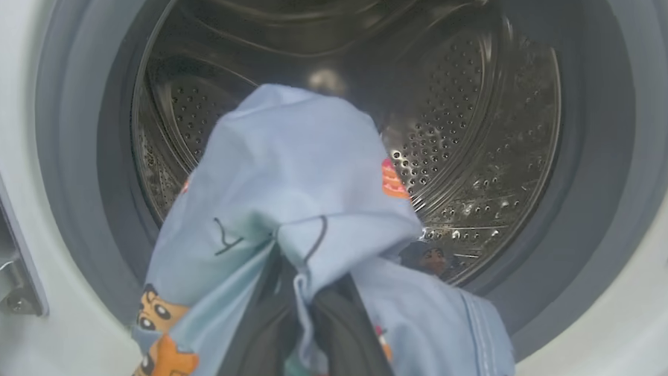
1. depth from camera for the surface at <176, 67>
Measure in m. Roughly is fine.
The surface at <176, 67> has a depth from the camera of 0.49 m.
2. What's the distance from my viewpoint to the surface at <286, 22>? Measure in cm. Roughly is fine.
The surface at <286, 22> lies at roughly 47 cm from the camera.
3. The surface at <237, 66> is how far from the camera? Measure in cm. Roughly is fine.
Relative to the camera, the surface at <237, 66> sits at a depth of 49 cm.
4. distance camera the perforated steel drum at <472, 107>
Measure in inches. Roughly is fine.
From the viewpoint of this photo, the perforated steel drum at <472, 107> is 22 in away.
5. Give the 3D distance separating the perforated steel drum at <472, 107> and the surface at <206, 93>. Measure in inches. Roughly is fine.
Taking depth into account, the perforated steel drum at <472, 107> and the surface at <206, 93> are 15 in apart.
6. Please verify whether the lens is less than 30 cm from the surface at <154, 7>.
Yes
